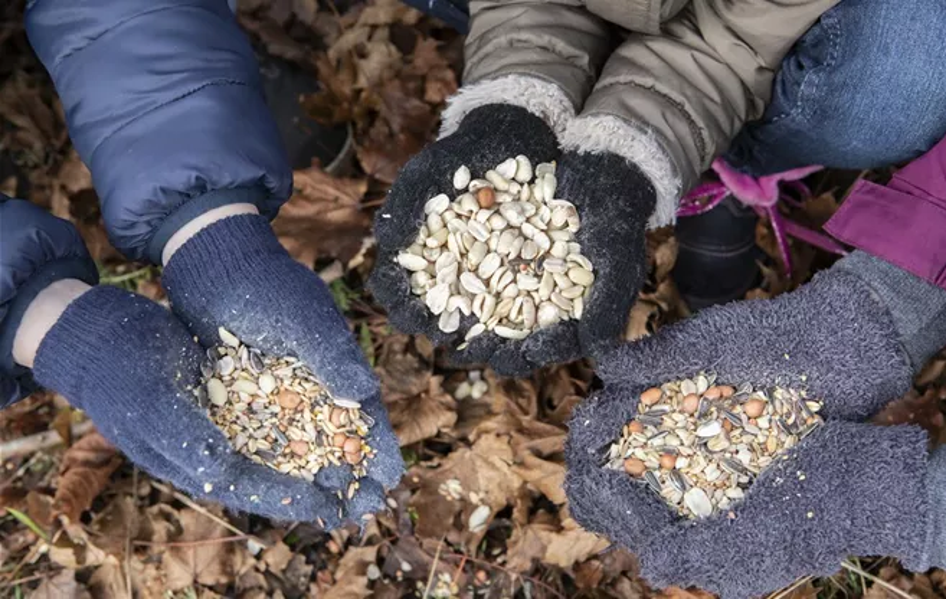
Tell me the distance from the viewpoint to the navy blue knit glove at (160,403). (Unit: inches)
26.0 in
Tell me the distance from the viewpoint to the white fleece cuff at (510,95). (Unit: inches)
28.5 in
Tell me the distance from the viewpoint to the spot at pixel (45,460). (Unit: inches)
33.8 in
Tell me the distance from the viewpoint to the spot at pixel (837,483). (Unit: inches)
26.7 in
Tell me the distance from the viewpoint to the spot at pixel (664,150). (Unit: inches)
28.1 in
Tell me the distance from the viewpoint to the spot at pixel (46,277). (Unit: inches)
27.4 in
